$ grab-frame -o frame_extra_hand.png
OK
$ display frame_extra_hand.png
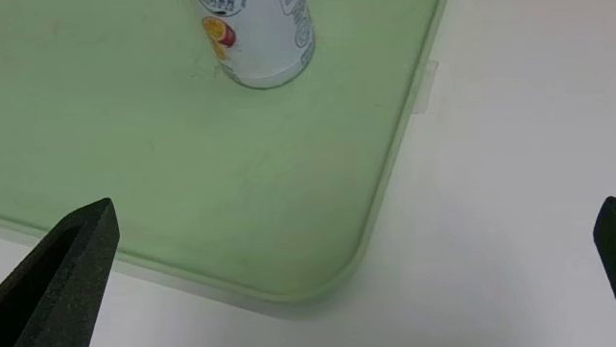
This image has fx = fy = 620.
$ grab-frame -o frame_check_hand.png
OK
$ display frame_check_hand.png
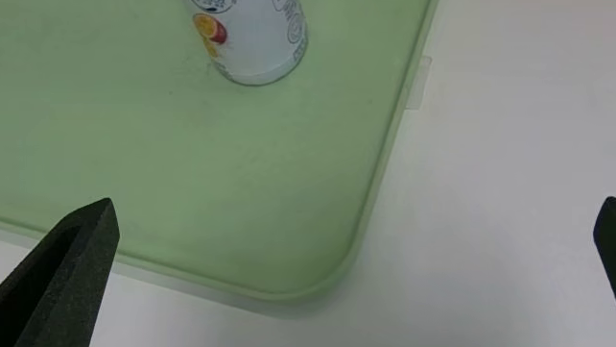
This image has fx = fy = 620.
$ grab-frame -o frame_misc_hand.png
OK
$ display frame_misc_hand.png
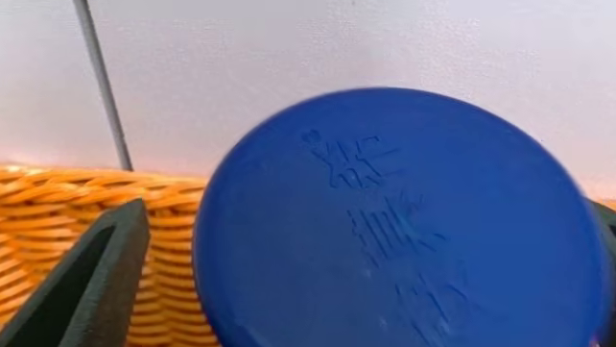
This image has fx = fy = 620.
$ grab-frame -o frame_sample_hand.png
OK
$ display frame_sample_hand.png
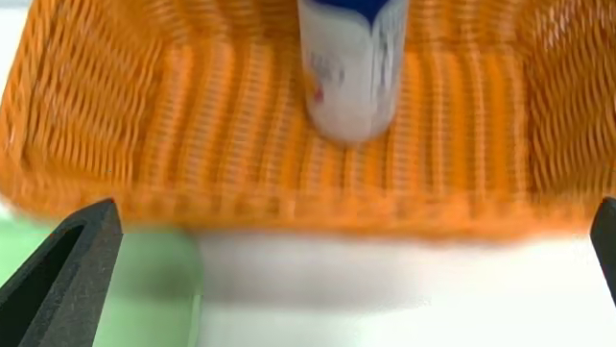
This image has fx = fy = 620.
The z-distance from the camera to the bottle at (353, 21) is 11.5 inches.
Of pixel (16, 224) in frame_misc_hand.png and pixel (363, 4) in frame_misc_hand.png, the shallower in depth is pixel (363, 4) in frame_misc_hand.png.
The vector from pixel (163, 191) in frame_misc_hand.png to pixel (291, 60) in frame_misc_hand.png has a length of 2.4 inches.
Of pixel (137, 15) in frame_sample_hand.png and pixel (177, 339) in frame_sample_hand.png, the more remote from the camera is pixel (137, 15) in frame_sample_hand.png.
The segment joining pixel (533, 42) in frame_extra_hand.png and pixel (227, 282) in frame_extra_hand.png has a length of 7.2 inches.
